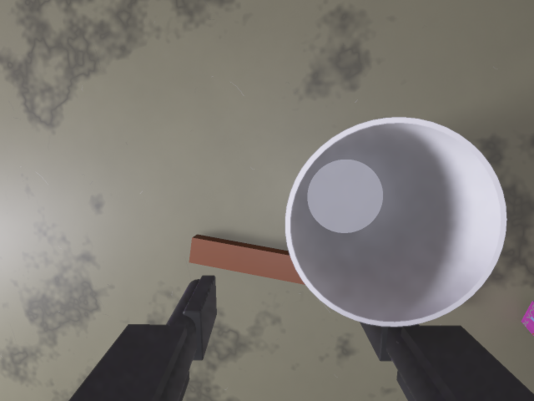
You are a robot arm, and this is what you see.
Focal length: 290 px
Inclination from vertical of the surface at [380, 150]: 7 degrees
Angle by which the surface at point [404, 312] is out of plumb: 0 degrees
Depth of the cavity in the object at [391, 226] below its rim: 98 millimeters
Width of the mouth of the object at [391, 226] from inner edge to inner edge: 68 millimeters
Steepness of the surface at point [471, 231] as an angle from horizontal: 89 degrees
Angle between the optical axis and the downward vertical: 9 degrees
